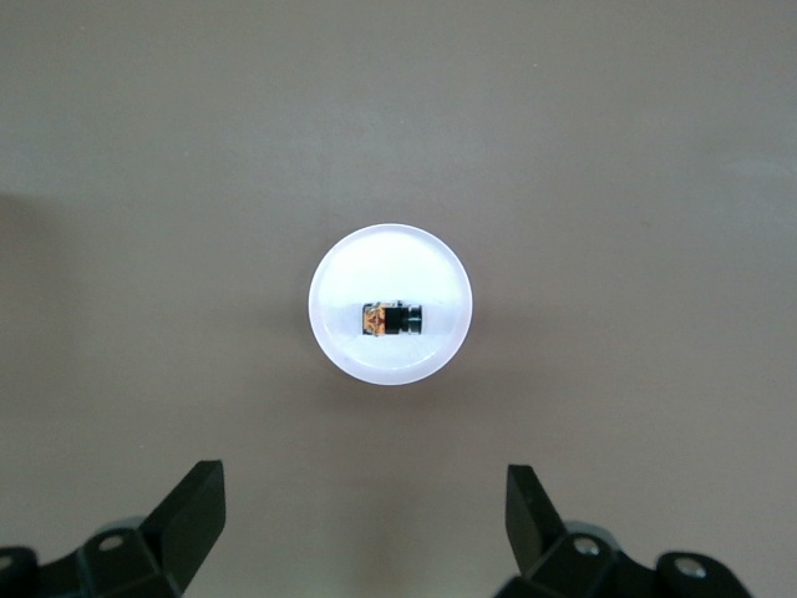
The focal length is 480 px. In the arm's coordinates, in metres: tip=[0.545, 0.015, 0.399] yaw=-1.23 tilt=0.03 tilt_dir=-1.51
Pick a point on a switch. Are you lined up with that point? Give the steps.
Switch: pixel (390, 319)
Spot straight below the gripper: (378, 313)
Offset right in the image ≈ 0.013 m
Offset up in the image ≈ -0.007 m
Image right, in the arm's axes = (cos(yaw), sin(yaw)) = (cos(-1.23), sin(-1.23)) = (0.334, -0.942)
Image up, in the arm's axes = (-sin(yaw), cos(yaw)) = (0.942, 0.334)
Move = offset right · image right + offset up · image up = 0.013 · (0.334, -0.942) + (-0.007) · (0.942, 0.334) = (-0.002, -0.015) m
Goal = tip + move = (0.545, 0.015) + (-0.002, -0.015) = (0.543, 0.000) m
Distance to move = √((-0.002)² + (-0.015)²) = 0.015 m
Lined up (within 0.02 m)? 0.015 < 0.02, so yes
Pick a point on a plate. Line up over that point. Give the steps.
Plate: pixel (392, 254)
Spot straight below the gripper: (378, 313)
Offset right in the image ≈ 0.017 m
Offset up in the image ≈ 0.063 m
Image right, in the arm's axes = (cos(yaw), sin(yaw)) = (cos(-1.23), sin(-1.23)) = (0.334, -0.942)
Image up, in the arm's axes = (-sin(yaw), cos(yaw)) = (0.942, 0.334)
Move = offset right · image right + offset up · image up = 0.017 · (0.334, -0.942) + 0.063 · (0.942, 0.334) = (0.065, 0.005) m
Goal = tip + move = (0.545, 0.015) + (0.065, 0.005) = (0.610, 0.020) m
Distance to move = √(0.065² + 0.005²) = 0.065 m
Lined up before the move (within 0.02 m)? 0.065 ≥ 0.02, so no
